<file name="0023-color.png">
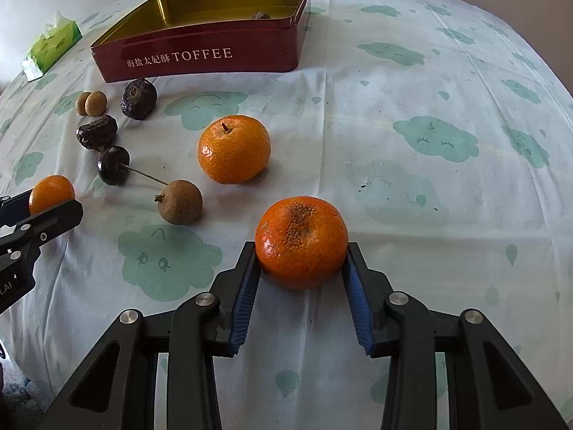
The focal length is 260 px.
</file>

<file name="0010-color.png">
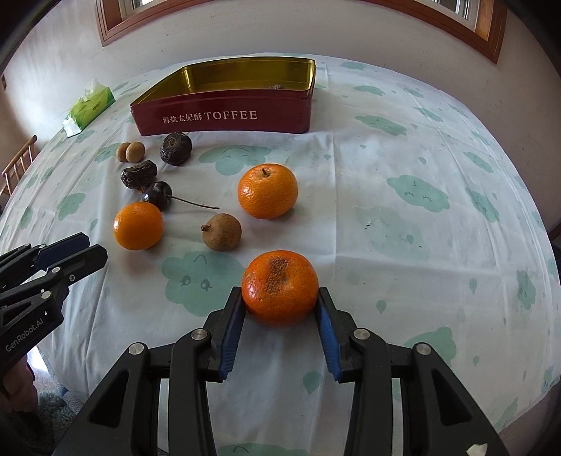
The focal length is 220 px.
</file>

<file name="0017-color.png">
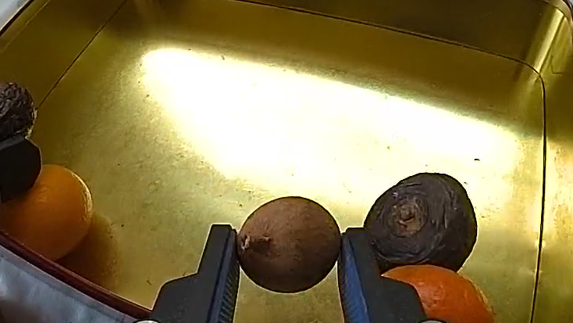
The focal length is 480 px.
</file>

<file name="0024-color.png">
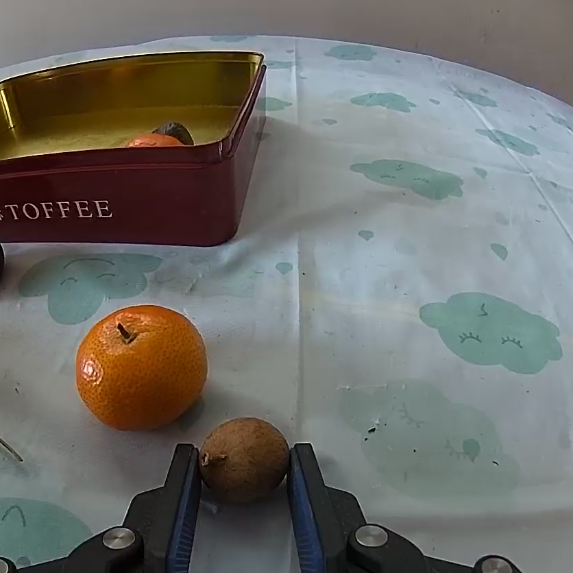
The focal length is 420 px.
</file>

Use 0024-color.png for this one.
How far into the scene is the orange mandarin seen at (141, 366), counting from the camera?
4.6 inches.
